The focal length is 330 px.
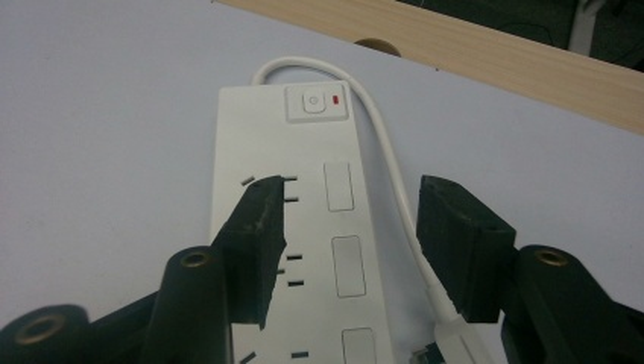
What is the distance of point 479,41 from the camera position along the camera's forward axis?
0.987 feet

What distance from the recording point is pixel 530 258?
0.067 meters

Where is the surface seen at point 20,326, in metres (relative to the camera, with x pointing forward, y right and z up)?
(0.051, -0.047, -0.023)

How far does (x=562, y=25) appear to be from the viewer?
47.40 inches

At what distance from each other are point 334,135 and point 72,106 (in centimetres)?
19.3

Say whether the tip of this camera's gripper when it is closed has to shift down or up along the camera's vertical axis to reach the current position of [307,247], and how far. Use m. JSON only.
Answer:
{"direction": "down", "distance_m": 0.027}

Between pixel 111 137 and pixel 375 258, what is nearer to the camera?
pixel 375 258

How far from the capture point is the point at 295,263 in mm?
164

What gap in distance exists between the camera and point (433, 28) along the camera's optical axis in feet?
1.009

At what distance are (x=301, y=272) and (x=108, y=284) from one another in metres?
0.111

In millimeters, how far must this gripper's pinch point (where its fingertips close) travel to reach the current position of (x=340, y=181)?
72

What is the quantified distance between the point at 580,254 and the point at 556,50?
0.664 feet

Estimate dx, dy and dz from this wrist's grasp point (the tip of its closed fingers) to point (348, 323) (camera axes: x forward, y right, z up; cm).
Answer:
(4.0, 0.4, -5.9)

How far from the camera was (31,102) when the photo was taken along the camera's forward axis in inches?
9.30

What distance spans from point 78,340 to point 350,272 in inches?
4.92

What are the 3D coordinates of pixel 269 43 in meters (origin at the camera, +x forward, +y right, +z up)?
(0.266, -0.042, 0.112)

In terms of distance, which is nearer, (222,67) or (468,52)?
(222,67)

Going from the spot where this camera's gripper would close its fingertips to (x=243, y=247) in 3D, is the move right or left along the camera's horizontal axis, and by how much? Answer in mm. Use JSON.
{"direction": "left", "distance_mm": 25}

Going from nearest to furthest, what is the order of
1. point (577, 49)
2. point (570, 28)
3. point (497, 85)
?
point (497, 85)
point (577, 49)
point (570, 28)

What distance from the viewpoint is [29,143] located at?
8.71 inches

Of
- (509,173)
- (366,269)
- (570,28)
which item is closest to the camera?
(366,269)

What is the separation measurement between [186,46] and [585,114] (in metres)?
0.328

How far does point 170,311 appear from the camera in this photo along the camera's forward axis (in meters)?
0.053

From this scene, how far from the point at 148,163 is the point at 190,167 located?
2.9cm

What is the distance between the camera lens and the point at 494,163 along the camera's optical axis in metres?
0.220

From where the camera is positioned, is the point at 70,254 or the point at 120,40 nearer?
the point at 70,254

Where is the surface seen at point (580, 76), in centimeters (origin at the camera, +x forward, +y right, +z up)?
(28.5, 22.6, 9.1)
